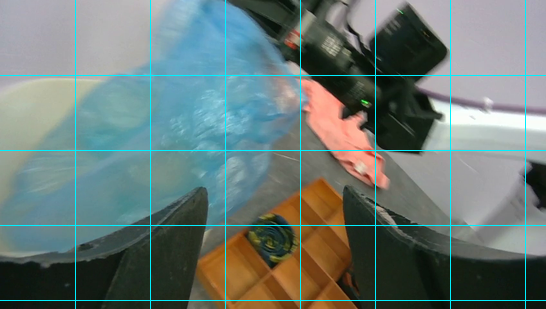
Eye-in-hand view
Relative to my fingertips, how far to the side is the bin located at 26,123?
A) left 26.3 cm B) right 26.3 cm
A) left 26.3 cm
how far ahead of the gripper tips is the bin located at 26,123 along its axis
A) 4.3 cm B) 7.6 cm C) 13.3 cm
C) 13.3 cm
